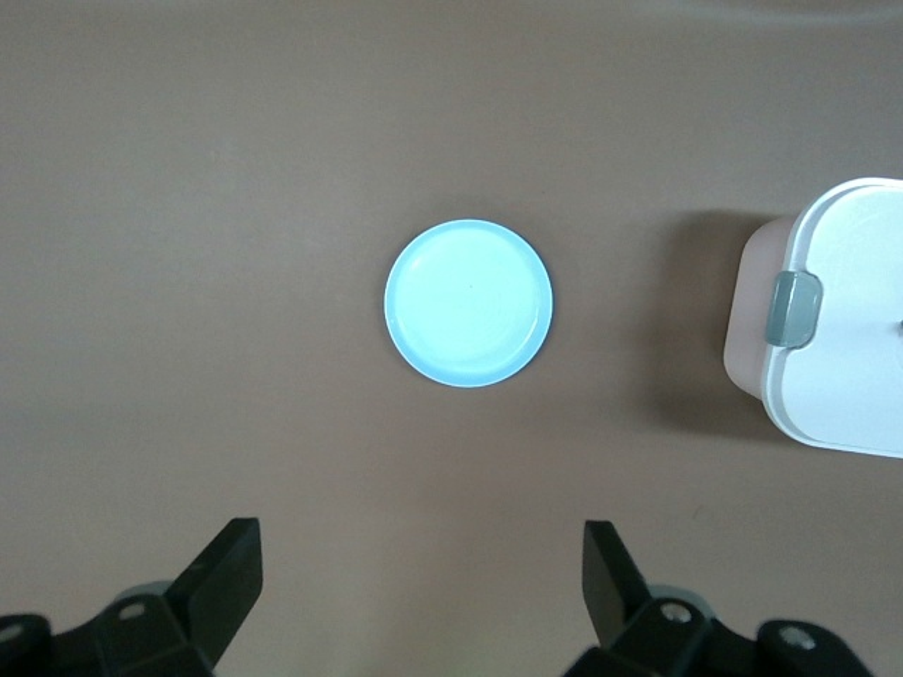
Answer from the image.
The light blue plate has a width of 7.3 inches.
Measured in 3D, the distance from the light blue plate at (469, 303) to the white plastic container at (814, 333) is 13.1 inches.
